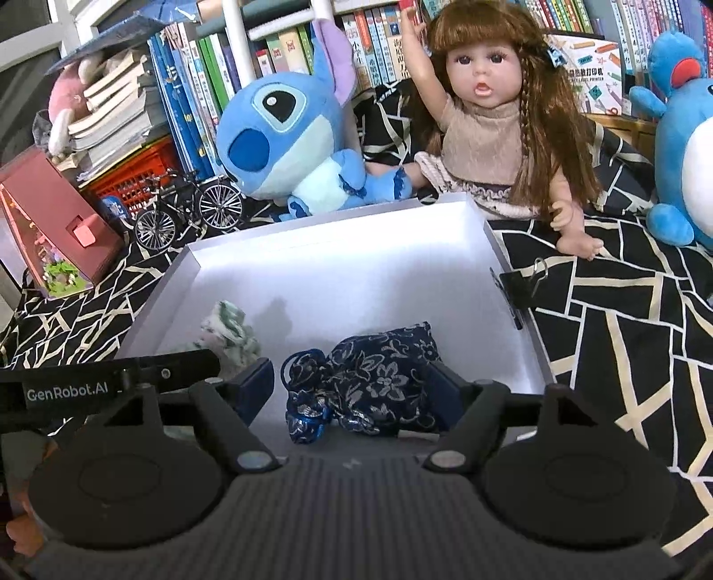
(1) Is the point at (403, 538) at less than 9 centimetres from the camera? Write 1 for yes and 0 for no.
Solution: 1
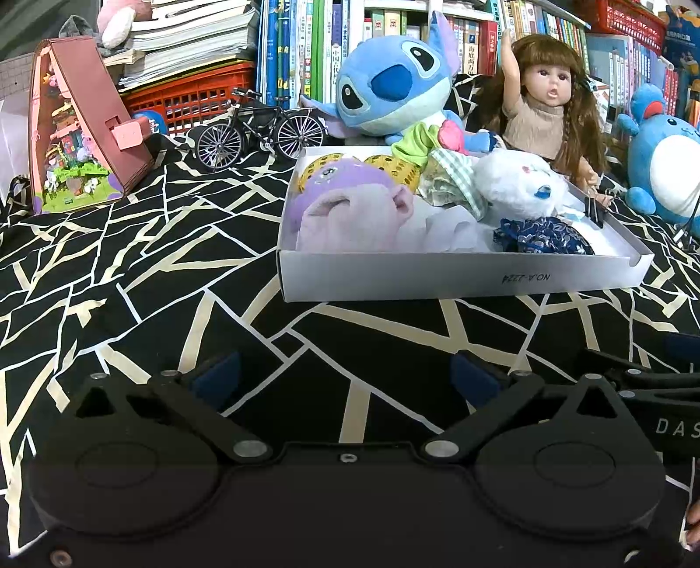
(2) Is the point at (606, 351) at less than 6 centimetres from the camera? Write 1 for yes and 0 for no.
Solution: 0
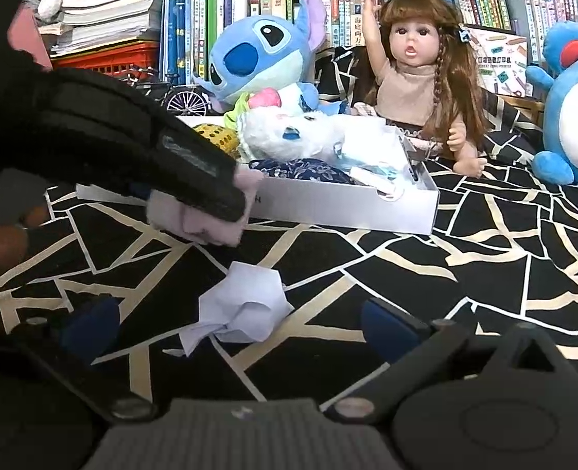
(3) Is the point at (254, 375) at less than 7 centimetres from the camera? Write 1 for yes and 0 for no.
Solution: 0
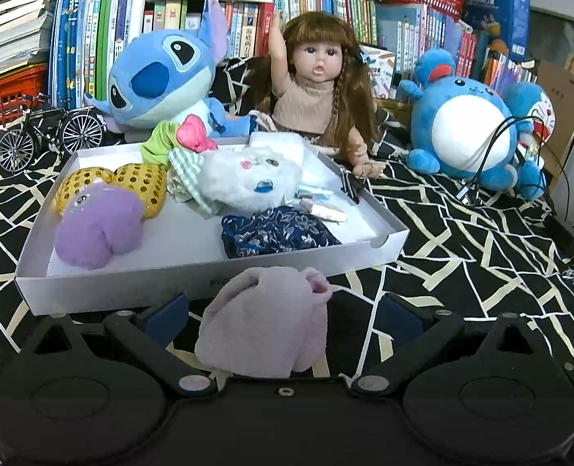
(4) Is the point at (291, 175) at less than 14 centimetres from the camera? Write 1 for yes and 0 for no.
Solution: 0
